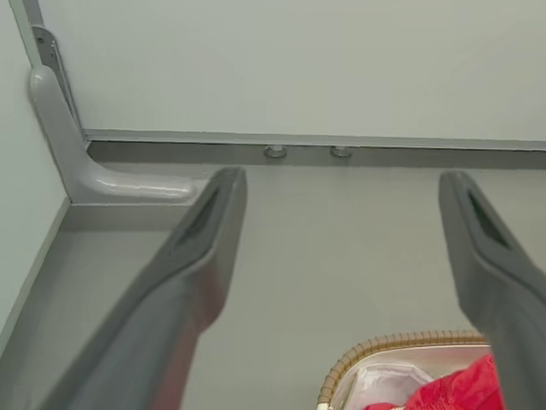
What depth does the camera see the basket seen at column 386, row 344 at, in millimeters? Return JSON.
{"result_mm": 413}
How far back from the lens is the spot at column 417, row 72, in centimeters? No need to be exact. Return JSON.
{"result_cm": 64}
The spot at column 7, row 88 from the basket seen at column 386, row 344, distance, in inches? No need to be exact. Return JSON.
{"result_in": 17}
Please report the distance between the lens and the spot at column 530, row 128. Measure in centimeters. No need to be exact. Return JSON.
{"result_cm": 71}
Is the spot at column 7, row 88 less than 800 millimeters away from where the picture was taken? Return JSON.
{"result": true}
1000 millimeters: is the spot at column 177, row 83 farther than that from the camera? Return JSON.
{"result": false}
